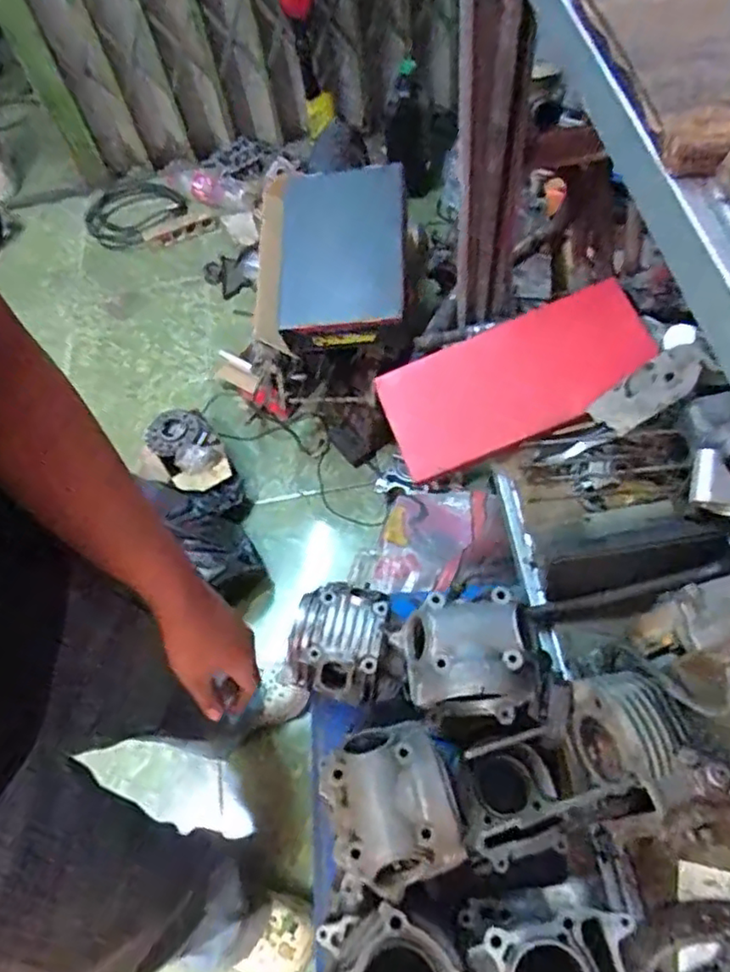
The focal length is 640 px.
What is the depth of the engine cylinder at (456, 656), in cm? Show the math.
Endpoints: (397, 649), (537, 649)
Actual span ≈ 14.0 cm
Span in pixels = 537 - 397 = 140 px
Distance = focal length × actual span / span in pixels = 640 × 14.0 / 140 = 64.0 cm
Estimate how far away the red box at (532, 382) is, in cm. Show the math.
Endpoints: (392, 433), (644, 325)
Actual span ≈ 39.1 cm
Span in pixels = √((644 - 392)² + (433 - 325)²) = 274 px
Distance = focal length × actual span / span in pixels = 640 × 39.1 / 274 = 91.3 cm
